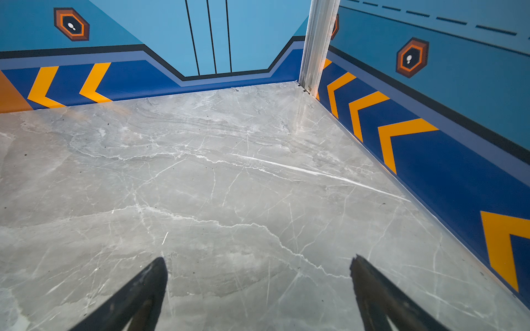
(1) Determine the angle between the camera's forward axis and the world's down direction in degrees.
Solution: 44 deg
